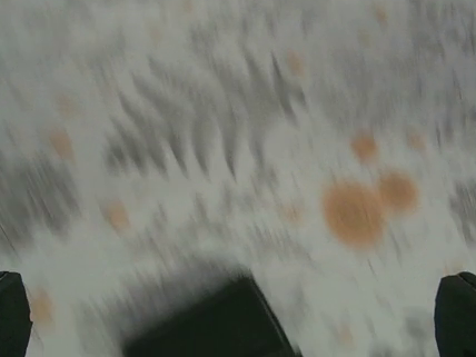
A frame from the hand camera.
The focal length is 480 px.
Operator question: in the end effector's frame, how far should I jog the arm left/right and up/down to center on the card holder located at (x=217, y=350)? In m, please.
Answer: Go 0.007 metres left and 0.129 metres down.
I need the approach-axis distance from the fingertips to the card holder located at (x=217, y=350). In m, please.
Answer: 0.095 metres from the fingertips.
